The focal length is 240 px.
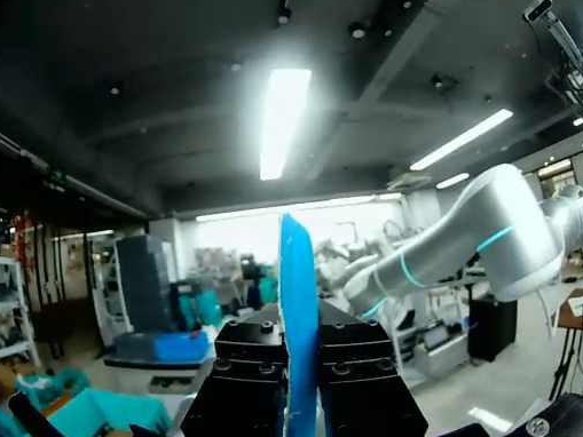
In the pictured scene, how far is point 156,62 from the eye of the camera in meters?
1.77

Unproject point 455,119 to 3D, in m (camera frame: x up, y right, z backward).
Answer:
(1.524, 2.499, -2.871)

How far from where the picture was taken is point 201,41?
5.520 feet

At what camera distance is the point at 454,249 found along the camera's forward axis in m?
0.30

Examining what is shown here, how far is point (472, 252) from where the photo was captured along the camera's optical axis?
286mm

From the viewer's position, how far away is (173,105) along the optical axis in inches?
97.76

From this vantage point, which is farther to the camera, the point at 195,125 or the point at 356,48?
the point at 195,125

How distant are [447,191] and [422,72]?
147.42 inches

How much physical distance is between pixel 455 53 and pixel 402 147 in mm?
2344

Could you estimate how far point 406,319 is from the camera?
6.565 feet

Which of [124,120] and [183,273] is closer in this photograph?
[124,120]

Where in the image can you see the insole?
(298,300)

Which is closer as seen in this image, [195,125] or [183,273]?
[195,125]

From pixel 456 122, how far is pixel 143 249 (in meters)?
4.38

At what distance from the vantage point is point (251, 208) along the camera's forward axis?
5.48 metres

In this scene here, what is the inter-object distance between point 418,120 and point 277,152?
7.680ft

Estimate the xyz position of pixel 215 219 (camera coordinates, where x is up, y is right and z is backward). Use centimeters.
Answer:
(-1.7, -179.9, -558.4)

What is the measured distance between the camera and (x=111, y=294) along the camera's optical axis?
2986mm
